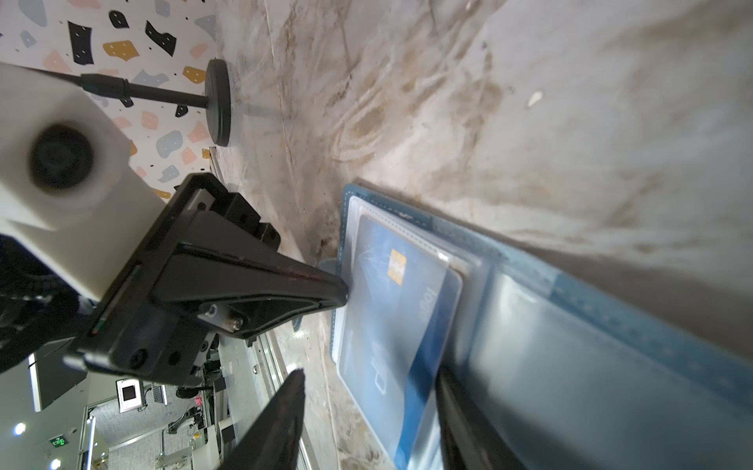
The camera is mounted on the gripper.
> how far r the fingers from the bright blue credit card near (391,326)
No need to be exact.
~2 cm
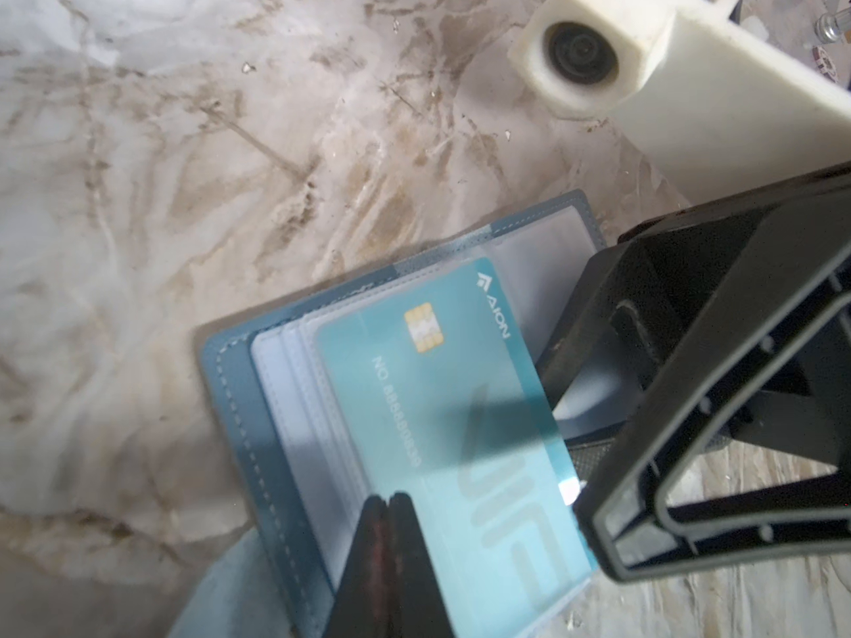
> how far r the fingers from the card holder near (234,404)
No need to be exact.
~4 cm
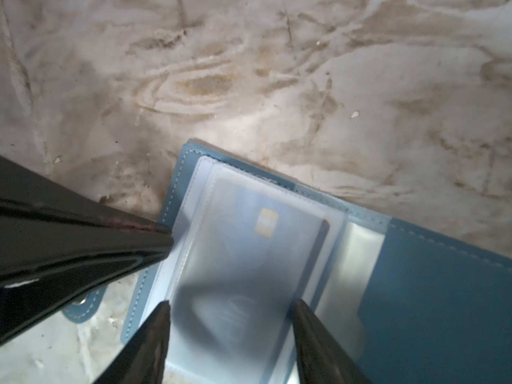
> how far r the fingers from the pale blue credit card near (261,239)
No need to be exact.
~3 cm
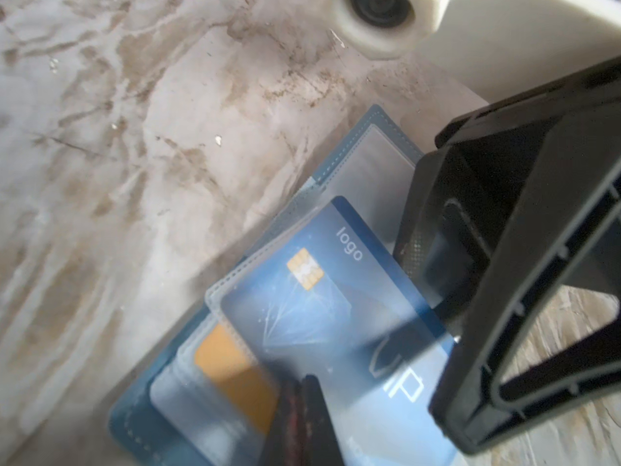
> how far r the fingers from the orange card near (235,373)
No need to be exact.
~2 cm
